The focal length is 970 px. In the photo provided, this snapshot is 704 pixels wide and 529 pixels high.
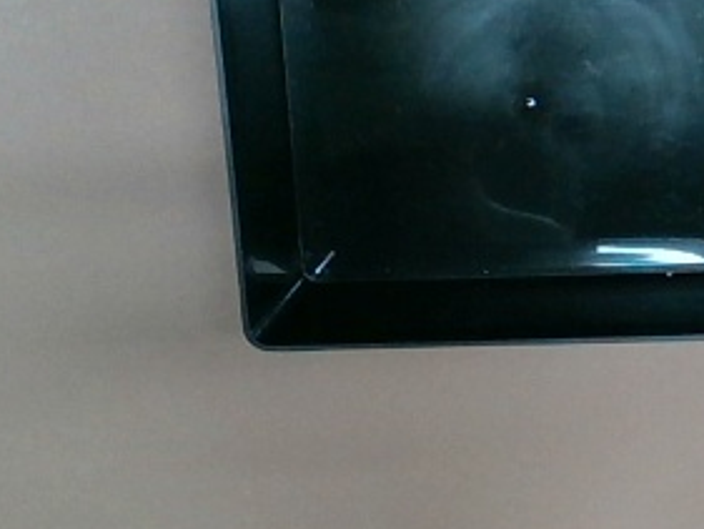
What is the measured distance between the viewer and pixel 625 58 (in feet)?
1.890

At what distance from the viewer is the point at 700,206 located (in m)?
0.590

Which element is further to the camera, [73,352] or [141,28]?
[73,352]

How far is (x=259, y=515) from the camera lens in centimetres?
70.4

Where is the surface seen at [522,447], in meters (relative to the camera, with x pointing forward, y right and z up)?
(0.655, 0.116, -0.125)

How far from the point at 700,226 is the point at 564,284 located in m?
0.095

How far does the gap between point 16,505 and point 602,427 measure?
0.414 metres

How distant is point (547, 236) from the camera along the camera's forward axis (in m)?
0.615

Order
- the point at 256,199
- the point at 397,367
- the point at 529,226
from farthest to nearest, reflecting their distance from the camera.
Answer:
the point at 397,367 > the point at 529,226 > the point at 256,199

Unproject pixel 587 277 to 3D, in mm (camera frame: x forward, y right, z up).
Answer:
(613, 152, -8)

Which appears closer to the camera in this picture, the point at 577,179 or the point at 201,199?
the point at 577,179

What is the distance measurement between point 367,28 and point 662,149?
19.9 centimetres

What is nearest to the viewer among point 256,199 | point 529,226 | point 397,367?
point 256,199

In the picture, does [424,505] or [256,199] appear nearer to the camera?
[256,199]

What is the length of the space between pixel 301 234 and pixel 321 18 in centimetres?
13.7

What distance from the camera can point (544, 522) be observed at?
2.185ft

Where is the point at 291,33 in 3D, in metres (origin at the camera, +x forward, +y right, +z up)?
(0.613, -0.035, 0.143)

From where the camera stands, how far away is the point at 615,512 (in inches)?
25.74

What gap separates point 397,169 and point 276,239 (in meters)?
0.088

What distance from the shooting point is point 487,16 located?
0.587 metres

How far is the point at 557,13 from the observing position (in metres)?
0.578

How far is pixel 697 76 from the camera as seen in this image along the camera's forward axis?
0.570 metres

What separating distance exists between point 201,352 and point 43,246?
12.2cm
